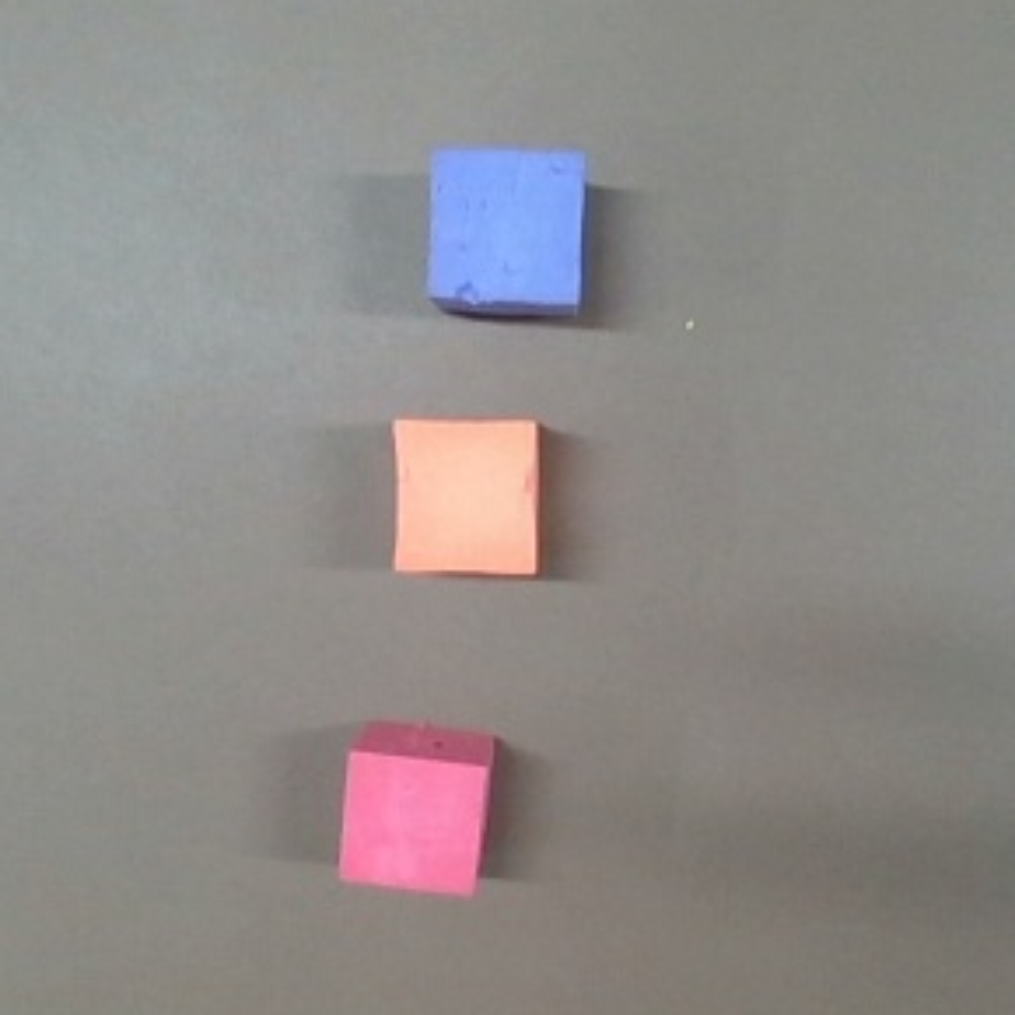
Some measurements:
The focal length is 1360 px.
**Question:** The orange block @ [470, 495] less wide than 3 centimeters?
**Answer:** no

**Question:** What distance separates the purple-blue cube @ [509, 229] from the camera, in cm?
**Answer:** 54.0 centimeters, roughly.

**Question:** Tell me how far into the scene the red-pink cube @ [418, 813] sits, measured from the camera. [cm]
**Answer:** It's 58.7 centimeters away.

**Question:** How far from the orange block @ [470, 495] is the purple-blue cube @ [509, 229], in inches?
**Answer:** I get 4.2 inches.

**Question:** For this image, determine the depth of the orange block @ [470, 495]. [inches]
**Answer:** It's about 22.0 inches away.

